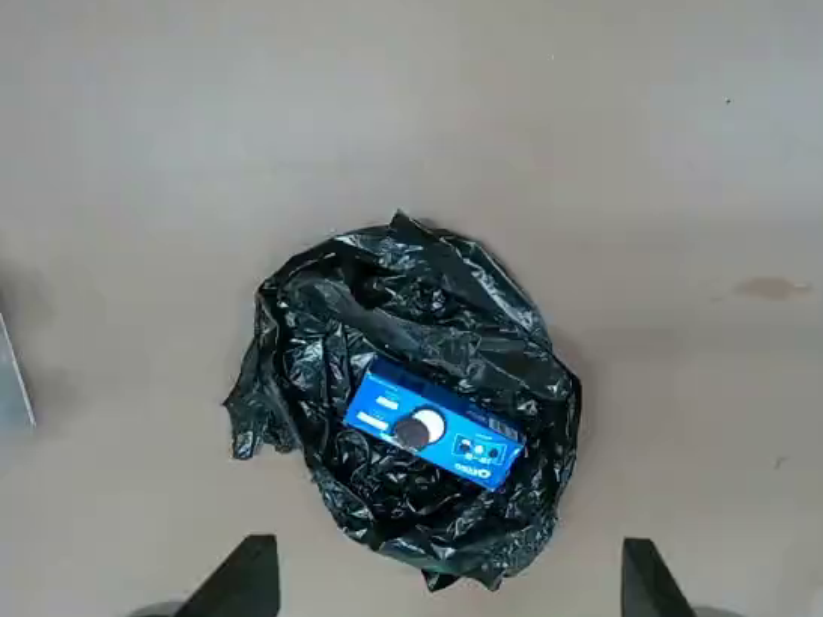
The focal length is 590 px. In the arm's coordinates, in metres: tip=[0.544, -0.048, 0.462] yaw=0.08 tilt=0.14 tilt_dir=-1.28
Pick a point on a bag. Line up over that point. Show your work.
Bag: pixel (422, 289)
Spot straight below the gripper: (469, 303)
Offset right in the image ≈ -0.041 m
Offset up in the image ≈ 0.013 m
Image right, in the arm's axes = (cos(yaw), sin(yaw)) = (cos(0.08), sin(0.08)) = (0.997, 0.080)
Image up, in the arm's axes = (-sin(yaw), cos(yaw)) = (-0.080, 0.997)
Move = offset right × image right + offset up × image up = -0.041 × (0.997, 0.080) + 0.013 × (-0.080, 0.997) = (-0.042, 0.010) m
Goal = tip + move = (0.544, -0.048) + (-0.042, 0.010) = (0.502, -0.038) m
Distance to move = √((-0.042)² + 0.010²) = 0.043 m
Already lined up (within 0.02 m)? 0.043 ≥ 0.02, so no
